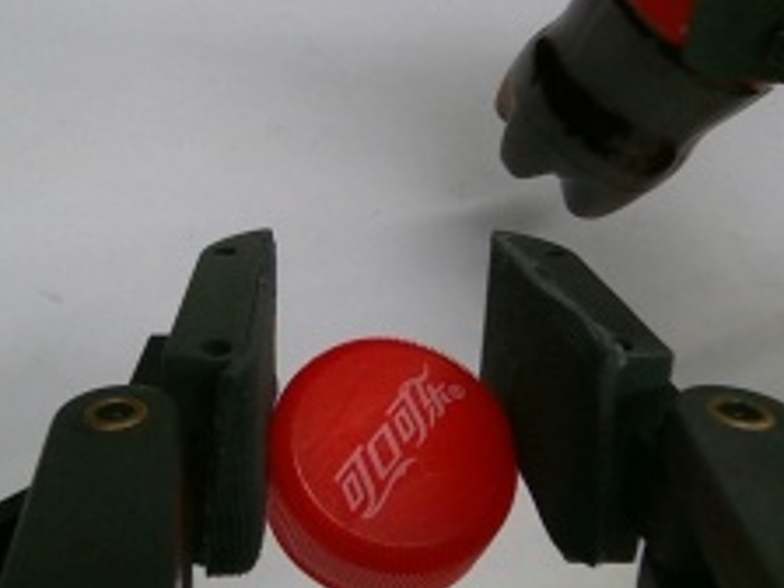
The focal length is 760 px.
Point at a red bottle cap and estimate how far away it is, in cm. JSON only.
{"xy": [393, 467], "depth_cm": 8.8}
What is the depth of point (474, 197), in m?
0.300
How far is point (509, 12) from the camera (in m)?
0.370
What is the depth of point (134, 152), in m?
0.245
